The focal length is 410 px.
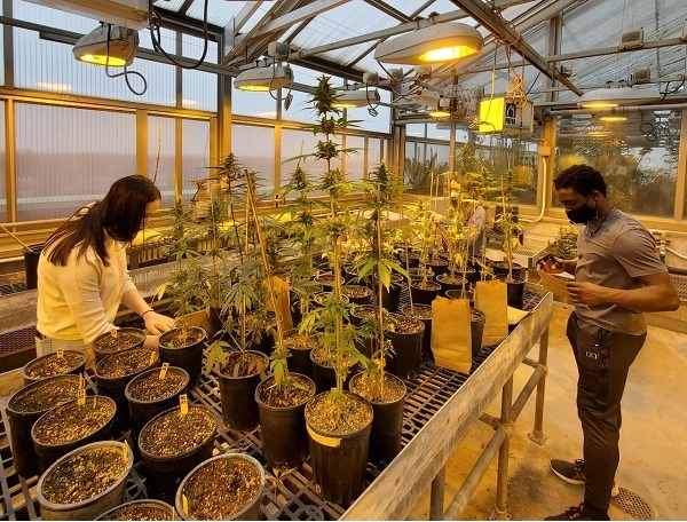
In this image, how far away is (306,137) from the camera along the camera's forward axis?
19.8 ft

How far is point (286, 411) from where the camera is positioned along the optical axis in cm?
115

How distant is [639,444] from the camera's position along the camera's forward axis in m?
2.64

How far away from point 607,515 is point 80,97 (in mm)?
4593

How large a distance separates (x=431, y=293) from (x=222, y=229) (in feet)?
3.97

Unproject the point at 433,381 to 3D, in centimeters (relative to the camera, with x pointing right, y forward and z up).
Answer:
(36, 164, -48)

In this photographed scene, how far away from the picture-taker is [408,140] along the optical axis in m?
7.37

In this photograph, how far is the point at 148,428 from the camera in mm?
1101

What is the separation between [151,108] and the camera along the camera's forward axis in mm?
4031

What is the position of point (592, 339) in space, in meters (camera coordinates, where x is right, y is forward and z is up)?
(1.11, 1.85, -0.35)

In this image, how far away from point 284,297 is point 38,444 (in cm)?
97

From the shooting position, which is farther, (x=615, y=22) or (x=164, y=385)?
(x=615, y=22)

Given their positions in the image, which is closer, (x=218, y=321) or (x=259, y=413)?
(x=259, y=413)

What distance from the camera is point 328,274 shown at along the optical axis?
2.44 metres

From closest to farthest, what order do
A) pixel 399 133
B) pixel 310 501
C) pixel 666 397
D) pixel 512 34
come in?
pixel 310 501
pixel 512 34
pixel 666 397
pixel 399 133

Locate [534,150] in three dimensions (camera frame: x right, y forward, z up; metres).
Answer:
(2.70, 5.88, 1.57)

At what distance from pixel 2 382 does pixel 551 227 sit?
593 centimetres

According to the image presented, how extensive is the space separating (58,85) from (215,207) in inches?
103

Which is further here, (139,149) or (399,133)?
(399,133)

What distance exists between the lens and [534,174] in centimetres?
592

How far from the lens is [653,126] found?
4906 millimetres

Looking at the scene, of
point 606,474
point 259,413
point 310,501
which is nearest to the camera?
point 310,501

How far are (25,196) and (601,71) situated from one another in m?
6.30
